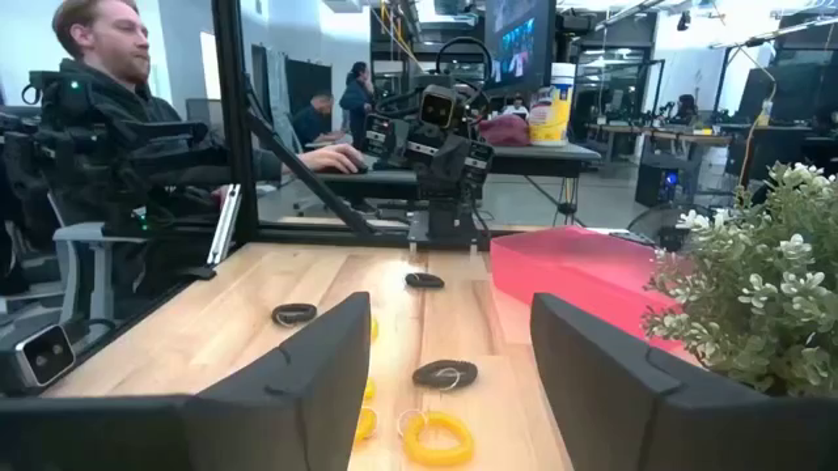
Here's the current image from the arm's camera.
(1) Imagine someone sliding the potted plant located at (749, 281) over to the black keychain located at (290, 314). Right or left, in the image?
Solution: left
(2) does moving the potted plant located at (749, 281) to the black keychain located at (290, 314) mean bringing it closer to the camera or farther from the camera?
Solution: farther
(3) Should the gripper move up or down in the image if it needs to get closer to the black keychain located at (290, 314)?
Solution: down
